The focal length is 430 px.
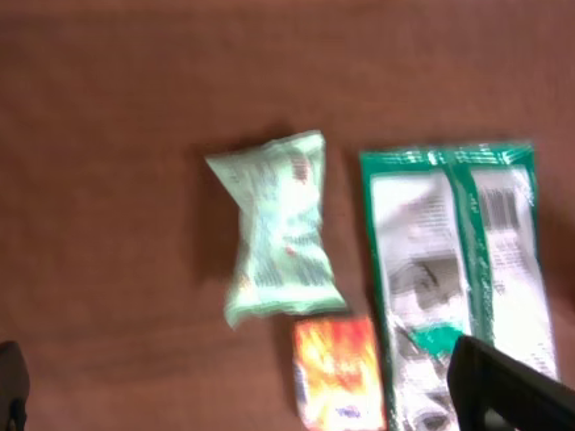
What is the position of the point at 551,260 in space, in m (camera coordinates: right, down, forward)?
(0.210, 0.036, 0.365)

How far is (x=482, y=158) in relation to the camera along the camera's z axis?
0.348 meters

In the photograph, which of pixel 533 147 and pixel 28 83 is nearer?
pixel 28 83

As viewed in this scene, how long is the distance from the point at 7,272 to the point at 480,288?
0.342 metres

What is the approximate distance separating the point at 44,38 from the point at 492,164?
35.6cm

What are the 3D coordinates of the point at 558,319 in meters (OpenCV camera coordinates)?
(0.213, 0.083, 0.361)

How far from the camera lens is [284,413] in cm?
31.2

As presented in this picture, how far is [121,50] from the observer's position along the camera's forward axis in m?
0.312

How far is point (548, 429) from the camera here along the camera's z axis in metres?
0.071

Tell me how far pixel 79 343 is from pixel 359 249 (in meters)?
0.217

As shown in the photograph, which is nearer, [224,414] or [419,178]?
[224,414]

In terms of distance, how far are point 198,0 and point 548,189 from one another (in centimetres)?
32.0

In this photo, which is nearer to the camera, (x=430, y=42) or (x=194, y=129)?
(x=194, y=129)

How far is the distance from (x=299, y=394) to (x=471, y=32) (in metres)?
0.321

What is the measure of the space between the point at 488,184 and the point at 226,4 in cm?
24.6

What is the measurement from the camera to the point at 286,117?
332 mm

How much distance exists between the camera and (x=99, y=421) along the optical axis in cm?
28.6

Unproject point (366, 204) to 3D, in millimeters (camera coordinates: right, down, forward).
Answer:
(58, -8, 330)

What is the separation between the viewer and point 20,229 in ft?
0.940

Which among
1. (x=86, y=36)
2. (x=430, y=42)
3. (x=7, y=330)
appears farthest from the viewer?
(x=430, y=42)

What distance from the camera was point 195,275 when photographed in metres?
0.308

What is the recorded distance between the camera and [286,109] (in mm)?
333

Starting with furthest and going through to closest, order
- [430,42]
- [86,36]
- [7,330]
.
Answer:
[430,42], [86,36], [7,330]
